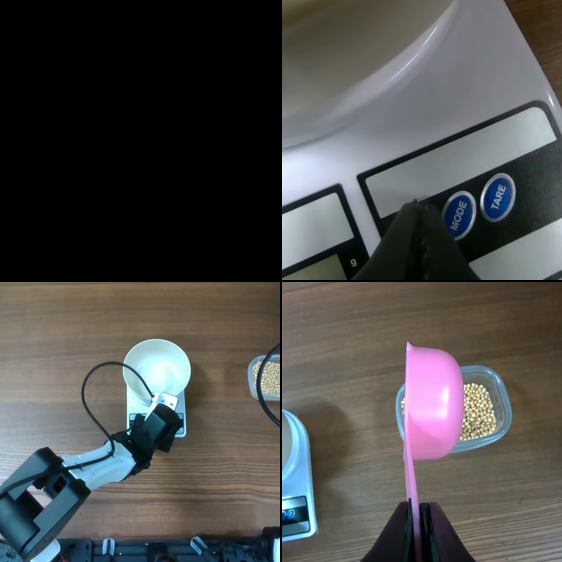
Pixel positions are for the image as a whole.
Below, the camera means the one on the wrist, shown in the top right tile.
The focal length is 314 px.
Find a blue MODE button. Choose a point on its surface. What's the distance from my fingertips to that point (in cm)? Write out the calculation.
Where the fingertips would meet: pixel (420, 220), depth ≈ 9.5 cm
Blue MODE button: pixel (459, 214), depth ≈ 9.9 cm
Ahead = object depth - fingertip depth = 9.9 - 9.5 = 0.4 cm
Right of the fingertips ≈ 1.2 cm
Down from the fingertips ≈ -0.1 cm
Distance = √(ahead² + right² + down²) = √(0.4² + 1.2² + (-0.1)²) = 1.3 cm
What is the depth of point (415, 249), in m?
0.073
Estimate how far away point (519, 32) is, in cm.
11.4
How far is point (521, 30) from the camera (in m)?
0.138
